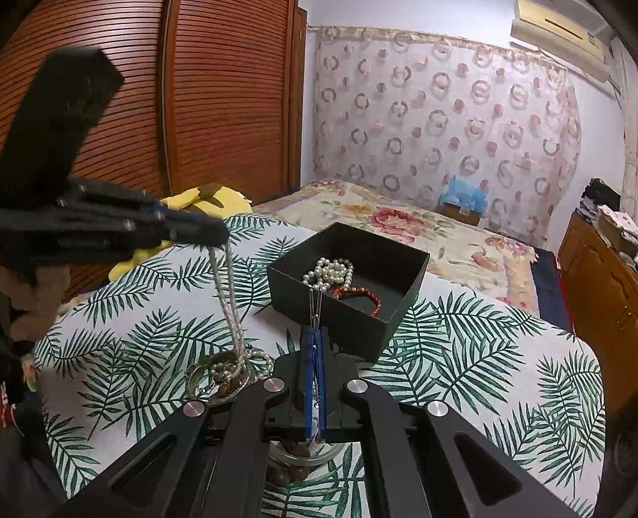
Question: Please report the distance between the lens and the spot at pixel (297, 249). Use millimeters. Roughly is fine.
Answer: ~278 millimeters.

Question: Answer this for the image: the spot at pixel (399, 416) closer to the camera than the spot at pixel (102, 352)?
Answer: Yes.

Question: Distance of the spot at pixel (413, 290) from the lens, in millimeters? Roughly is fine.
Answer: ~237 millimeters.

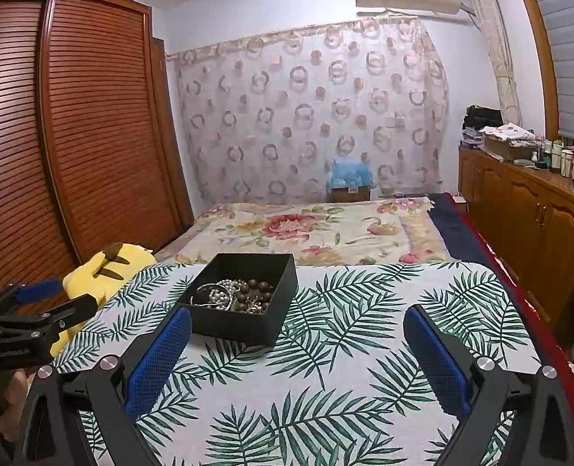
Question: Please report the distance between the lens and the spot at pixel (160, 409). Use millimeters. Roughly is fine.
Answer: ~222 millimeters.

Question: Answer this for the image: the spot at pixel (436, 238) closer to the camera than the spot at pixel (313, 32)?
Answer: Yes.

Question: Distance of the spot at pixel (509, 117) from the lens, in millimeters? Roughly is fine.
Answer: ~1279 millimeters.

